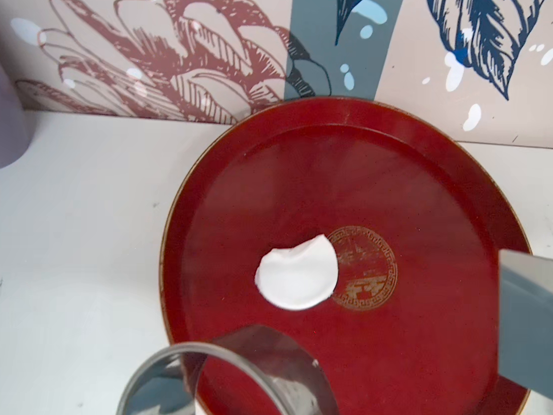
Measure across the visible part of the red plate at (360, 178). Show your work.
Physical size ≈ 30.0 cm
Opposite edges: (205, 152), (520, 412)
Apparent size = √((520 − 205)² + (412 − 152)²) = 408 px
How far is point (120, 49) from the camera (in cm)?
26.1
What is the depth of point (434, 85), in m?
0.32
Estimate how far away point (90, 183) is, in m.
0.27
